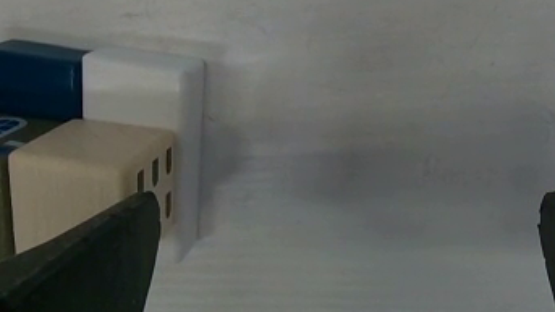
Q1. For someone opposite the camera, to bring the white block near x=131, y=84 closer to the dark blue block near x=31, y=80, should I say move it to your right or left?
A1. Right

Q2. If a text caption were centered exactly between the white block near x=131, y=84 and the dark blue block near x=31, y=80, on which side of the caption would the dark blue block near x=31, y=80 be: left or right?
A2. Left

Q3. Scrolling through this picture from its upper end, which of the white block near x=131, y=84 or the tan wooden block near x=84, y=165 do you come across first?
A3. The white block

